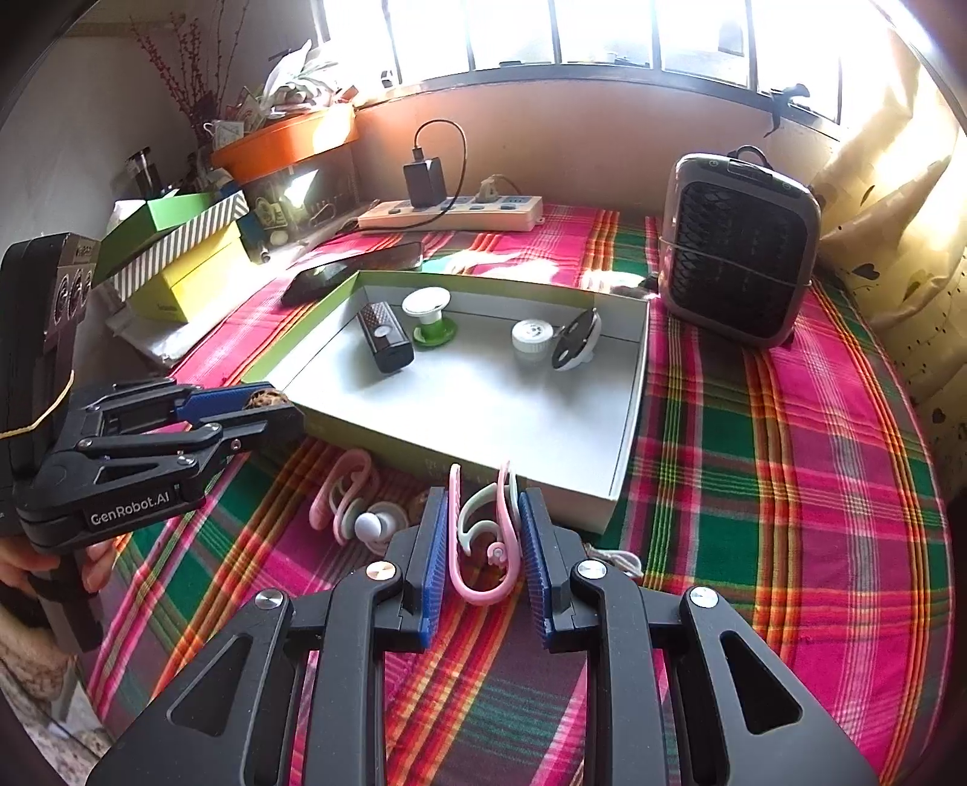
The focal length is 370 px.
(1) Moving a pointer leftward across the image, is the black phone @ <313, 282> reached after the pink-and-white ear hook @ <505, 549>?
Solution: Yes.
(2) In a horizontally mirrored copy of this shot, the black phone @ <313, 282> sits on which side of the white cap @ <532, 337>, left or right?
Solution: Right.
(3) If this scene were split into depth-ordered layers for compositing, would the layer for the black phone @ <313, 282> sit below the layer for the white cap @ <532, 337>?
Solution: Yes.
